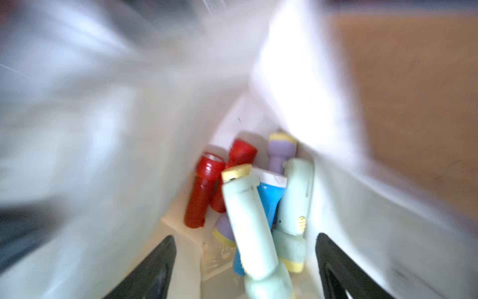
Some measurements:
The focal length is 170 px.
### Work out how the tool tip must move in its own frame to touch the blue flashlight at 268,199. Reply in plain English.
Measured from the fingertips in the tool frame, the blue flashlight at 268,199 lies 28 millimeters to the right, 45 millimeters down and 85 millimeters forward.

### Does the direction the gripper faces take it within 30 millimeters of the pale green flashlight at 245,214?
no

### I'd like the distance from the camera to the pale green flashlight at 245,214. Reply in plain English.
The pale green flashlight at 245,214 sits 165 millimeters from the camera.

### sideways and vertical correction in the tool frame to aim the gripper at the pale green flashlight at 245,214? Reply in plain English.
The alignment correction needed for the pale green flashlight at 245,214 in the tool frame is 1 millimeter to the right and 40 millimeters down.

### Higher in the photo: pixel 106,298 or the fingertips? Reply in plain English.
The fingertips are higher in the photo.

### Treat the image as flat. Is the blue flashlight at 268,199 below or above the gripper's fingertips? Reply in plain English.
The blue flashlight at 268,199 appears above the gripper's fingertips in the image.

